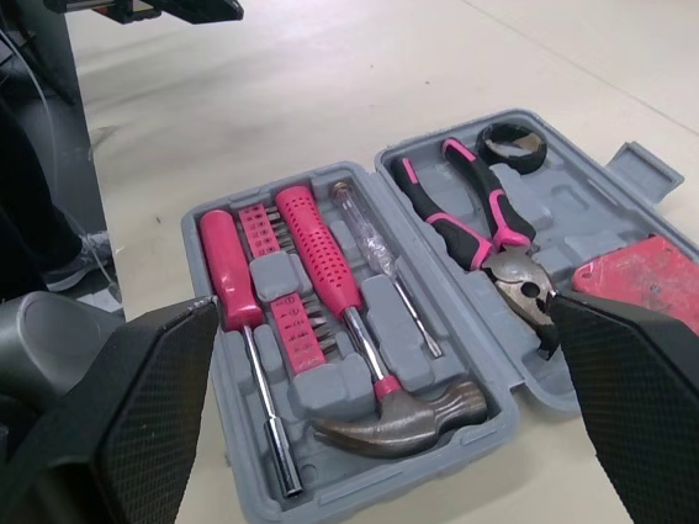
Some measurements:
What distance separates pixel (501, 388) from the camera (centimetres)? about 20.9 cm
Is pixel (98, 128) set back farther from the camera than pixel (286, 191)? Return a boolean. true
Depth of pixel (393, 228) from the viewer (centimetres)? about 27.8 cm
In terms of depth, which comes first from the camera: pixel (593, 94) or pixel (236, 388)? pixel (236, 388)
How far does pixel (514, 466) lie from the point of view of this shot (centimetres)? about 20.6 cm
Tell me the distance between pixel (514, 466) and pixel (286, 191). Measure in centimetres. about 19.8 cm
